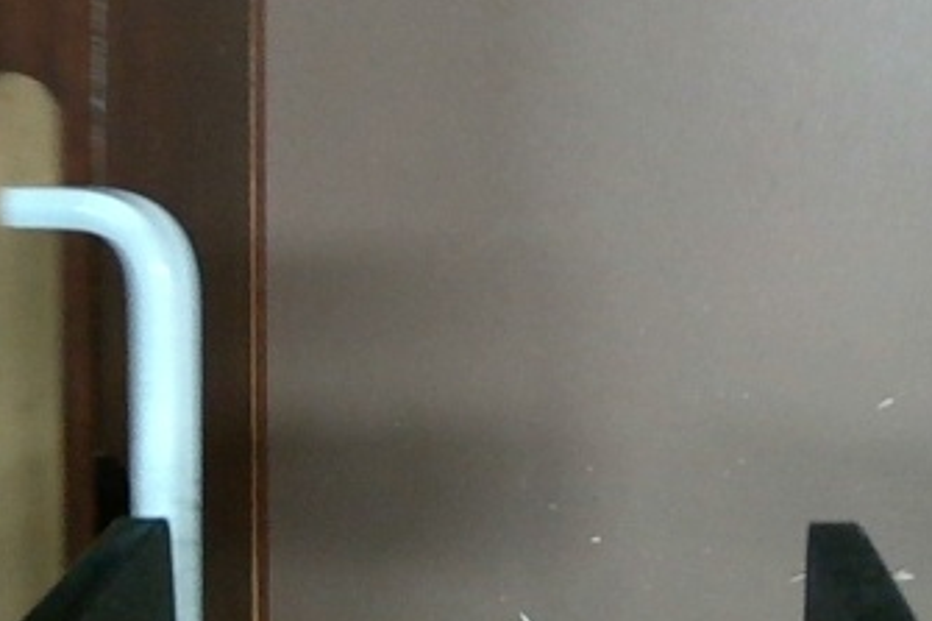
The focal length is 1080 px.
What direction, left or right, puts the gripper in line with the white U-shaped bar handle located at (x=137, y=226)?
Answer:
Left
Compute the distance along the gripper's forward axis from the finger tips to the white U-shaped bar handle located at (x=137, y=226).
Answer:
2.6 centimetres
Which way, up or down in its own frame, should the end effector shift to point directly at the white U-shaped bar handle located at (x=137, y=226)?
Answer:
Up
